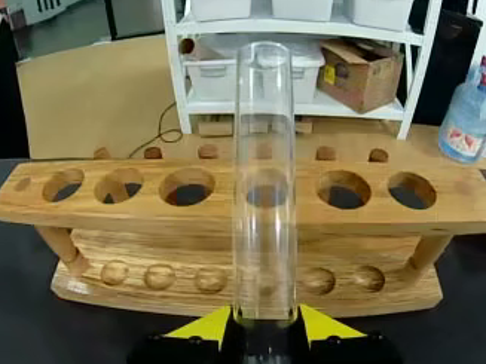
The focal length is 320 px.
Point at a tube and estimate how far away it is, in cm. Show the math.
Location: (263, 134)
Edges: (234, 290), (295, 290)
Apparent span = 295 - 234 = 61 px
Actual span ≈ 1.9 cm
Distance = focal length × actual span / apparent span = 320 × 1.9 / 61 = 10.0 cm
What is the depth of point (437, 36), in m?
1.285
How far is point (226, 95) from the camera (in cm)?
143.7
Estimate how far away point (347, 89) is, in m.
1.402
